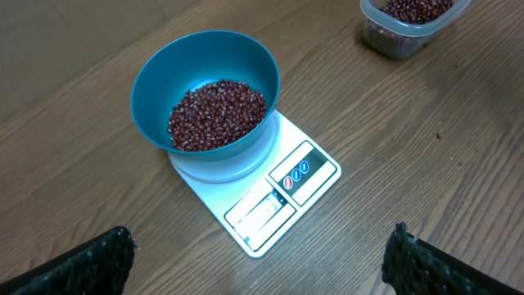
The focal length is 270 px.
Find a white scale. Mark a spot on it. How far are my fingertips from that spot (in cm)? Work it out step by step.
Where the fingertips would meet: at (260, 242), depth ≈ 9.5 cm
White scale: at (259, 188), depth ≈ 32.0 cm
Forward = object depth - fingertip depth = 32.0 - 9.5 = 22.5 cm
Right of the fingertips ≈ -0.4 cm
Down from the fingertips ≈ 1.4 cm
Total distance = √(forward² + right² + down²) = √(22.5² + (-0.4)² + 1.4²) = 22.5 cm
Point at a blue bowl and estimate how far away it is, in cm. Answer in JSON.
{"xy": [211, 56], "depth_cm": 35.2}
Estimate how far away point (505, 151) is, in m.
0.334
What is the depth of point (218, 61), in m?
0.359
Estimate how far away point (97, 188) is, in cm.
36.4
